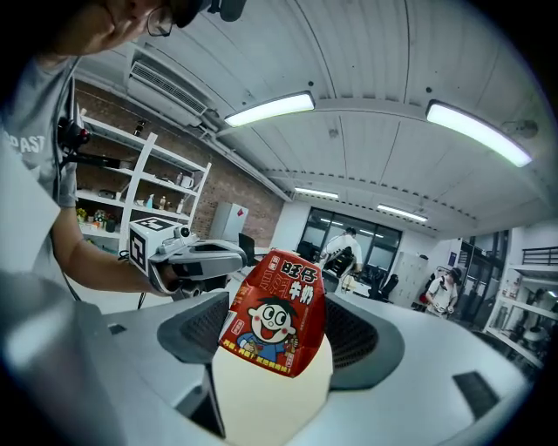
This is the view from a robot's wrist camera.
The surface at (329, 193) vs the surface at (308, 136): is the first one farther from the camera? Yes.
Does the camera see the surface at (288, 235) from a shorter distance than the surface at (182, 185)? No.
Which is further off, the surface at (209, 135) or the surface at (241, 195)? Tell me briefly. Looks like the surface at (241, 195).
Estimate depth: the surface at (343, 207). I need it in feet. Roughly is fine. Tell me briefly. About 15 feet.
